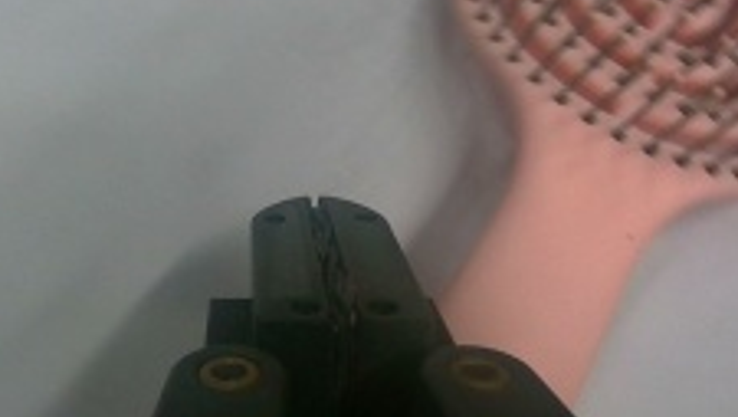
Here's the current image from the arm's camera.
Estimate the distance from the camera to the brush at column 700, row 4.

About 0.124 m.

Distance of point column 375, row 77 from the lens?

Its depth is about 0.135 m.

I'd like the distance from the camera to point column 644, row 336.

Looks like 0.123 m.

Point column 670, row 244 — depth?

It's roughly 0.118 m from the lens.

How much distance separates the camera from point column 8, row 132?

Roughly 0.121 m.

